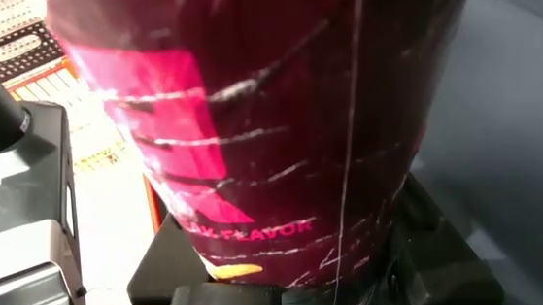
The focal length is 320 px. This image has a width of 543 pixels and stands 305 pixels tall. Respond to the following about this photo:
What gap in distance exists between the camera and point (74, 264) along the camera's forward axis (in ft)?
1.15

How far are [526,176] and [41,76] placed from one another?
652 millimetres

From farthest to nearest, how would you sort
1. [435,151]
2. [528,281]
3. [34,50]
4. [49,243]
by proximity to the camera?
1. [34,50]
2. [49,243]
3. [435,151]
4. [528,281]

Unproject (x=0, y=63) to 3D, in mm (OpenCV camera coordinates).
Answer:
(-425, -140, 496)

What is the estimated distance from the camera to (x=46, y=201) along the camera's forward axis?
1.172 ft

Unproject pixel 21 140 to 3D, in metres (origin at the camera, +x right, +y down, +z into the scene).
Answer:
(-0.308, -0.015, 0.392)

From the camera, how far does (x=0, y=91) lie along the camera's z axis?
0.38m

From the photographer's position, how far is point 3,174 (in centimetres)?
36.9

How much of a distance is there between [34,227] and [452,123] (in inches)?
15.56

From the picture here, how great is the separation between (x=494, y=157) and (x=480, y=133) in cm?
1.7

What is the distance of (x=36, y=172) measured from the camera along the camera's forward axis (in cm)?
37.8

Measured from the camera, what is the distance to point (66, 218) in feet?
1.18

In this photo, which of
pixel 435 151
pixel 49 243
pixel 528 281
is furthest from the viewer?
pixel 49 243

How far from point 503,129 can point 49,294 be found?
16.50 inches

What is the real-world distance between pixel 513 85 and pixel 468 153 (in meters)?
0.06

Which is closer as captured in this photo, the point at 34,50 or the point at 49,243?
the point at 49,243

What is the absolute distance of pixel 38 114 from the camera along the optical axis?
425 millimetres

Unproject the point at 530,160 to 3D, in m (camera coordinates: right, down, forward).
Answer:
(0.136, 0.004, 0.165)

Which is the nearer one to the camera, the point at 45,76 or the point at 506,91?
the point at 506,91

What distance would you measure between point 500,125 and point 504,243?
7.1 centimetres

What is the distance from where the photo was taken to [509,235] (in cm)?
14.7

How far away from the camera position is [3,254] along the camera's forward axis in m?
0.32
